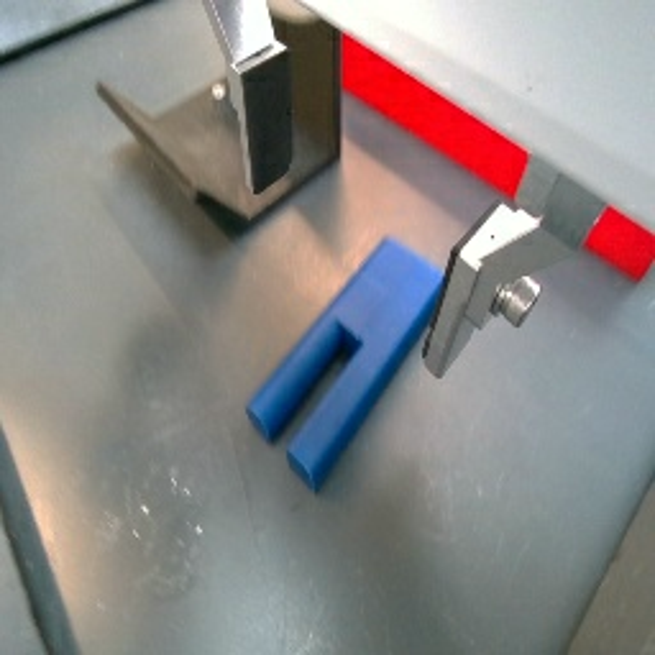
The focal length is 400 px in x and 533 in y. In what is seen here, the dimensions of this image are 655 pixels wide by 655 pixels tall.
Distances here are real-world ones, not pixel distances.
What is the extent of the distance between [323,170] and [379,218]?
50 millimetres

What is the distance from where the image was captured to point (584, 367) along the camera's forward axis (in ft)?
0.608

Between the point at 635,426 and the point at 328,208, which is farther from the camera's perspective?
the point at 328,208

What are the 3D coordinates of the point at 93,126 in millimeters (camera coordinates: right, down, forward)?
(-172, -116, 301)

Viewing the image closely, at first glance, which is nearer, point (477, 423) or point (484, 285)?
point (484, 285)

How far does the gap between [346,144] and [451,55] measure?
21.3 cm

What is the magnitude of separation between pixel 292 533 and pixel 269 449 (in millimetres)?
29

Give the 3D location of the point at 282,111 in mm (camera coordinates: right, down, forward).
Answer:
(-15, -66, 160)

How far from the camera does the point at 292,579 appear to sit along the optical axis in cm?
14.8

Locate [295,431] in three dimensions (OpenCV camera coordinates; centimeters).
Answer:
(-1.1, 3.3, 17.6)

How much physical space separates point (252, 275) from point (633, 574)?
0.614 feet

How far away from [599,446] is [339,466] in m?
0.110

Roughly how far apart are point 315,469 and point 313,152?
0.167m

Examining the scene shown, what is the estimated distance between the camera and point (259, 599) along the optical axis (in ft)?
0.475

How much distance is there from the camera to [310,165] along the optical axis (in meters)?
0.256

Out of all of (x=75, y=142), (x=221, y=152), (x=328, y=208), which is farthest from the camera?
(x=75, y=142)

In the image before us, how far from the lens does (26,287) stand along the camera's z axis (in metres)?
0.224

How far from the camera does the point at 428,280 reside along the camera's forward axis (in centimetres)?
19.5

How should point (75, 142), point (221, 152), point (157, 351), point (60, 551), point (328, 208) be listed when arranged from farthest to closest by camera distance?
point (75, 142)
point (221, 152)
point (328, 208)
point (157, 351)
point (60, 551)

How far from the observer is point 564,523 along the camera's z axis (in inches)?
6.02

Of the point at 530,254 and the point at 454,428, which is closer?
the point at 530,254

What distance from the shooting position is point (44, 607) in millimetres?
146

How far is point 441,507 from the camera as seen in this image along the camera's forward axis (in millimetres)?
158
